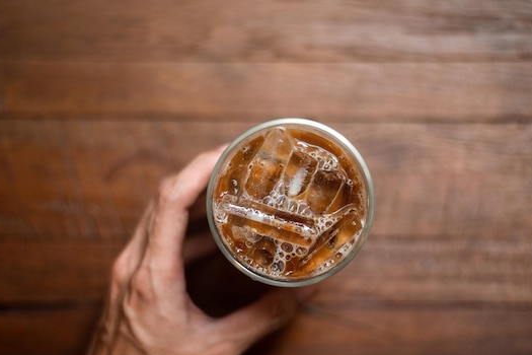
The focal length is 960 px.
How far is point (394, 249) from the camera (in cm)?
56.4
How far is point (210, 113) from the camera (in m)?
0.568
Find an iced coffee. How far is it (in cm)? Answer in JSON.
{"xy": [291, 202], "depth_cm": 46.0}
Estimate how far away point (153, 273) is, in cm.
49.8
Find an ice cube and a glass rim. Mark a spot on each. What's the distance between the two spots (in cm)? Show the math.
Ice cube: at (269, 220), depth ≈ 45.5 cm
Glass rim: at (368, 205), depth ≈ 45.5 cm
Gap in the image plane ≈ 4.8 cm
Depth gap = 45.5 − 45.5 = 0.0 cm
Straight-line distance = √(gap in the image plane² + depth gap²) = √(4.8² + 0.0²) = 4.8 cm
